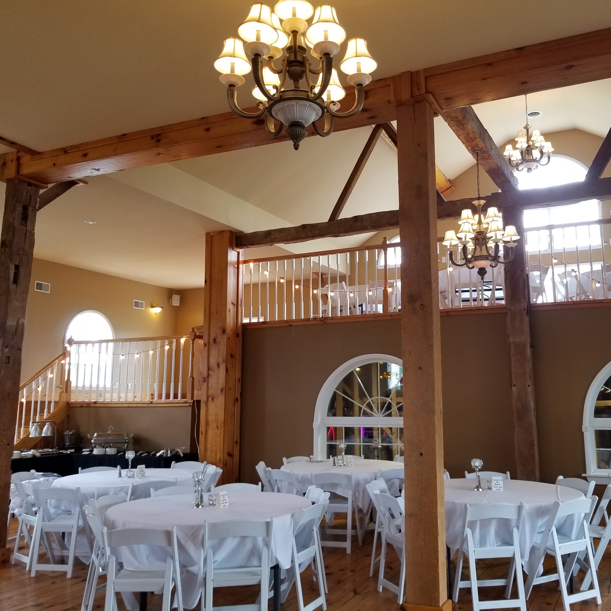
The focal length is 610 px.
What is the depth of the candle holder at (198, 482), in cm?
464.2
